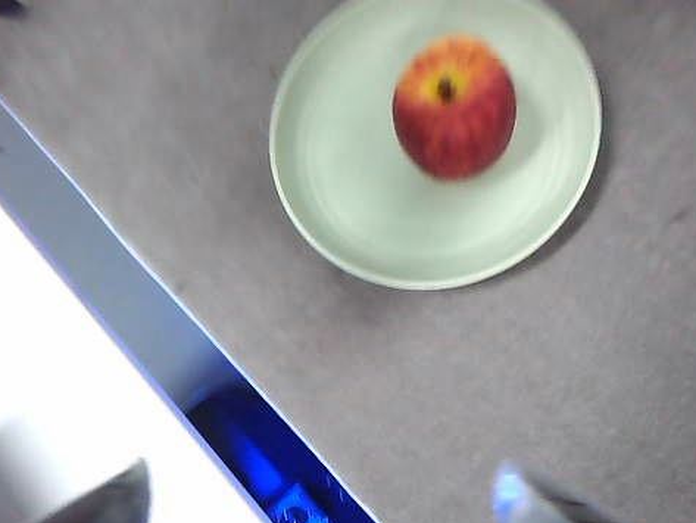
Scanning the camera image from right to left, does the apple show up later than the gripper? No
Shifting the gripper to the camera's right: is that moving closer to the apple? Yes
